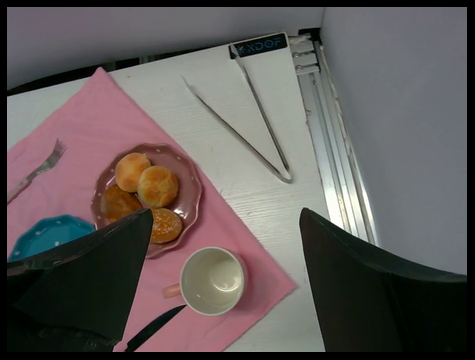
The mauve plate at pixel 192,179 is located 33 centimetres from the end effector's fingertips.
